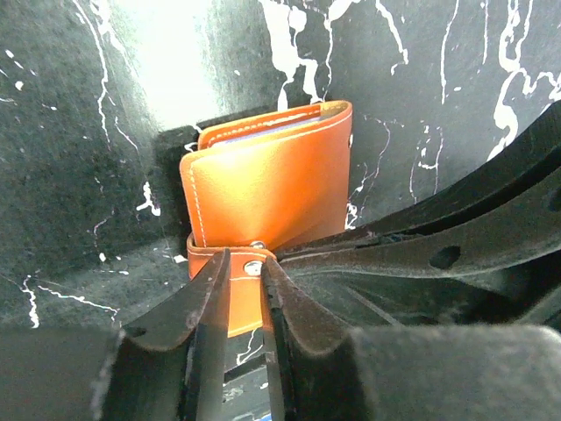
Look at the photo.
lateral correction for the folded card holder @ (271, 181)	0.011 metres right
forward TCP travel left to the folded card holder @ (271, 181)	0.026 metres
